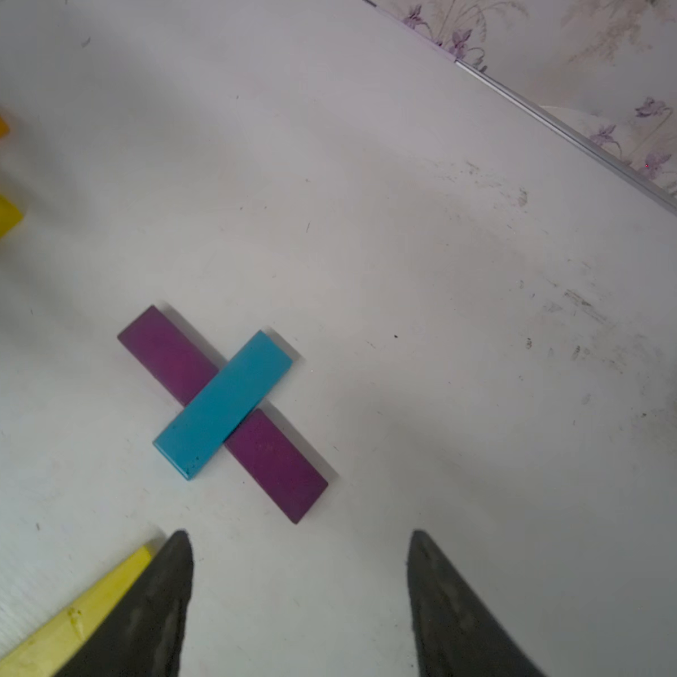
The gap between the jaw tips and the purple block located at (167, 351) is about 17 centimeters.
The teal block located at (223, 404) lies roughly 14 centimeters from the fingertips.
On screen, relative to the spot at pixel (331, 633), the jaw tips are higher.
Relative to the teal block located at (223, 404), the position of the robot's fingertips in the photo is lower.
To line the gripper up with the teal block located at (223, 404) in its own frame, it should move 4 centimeters left and 5 centimeters down.
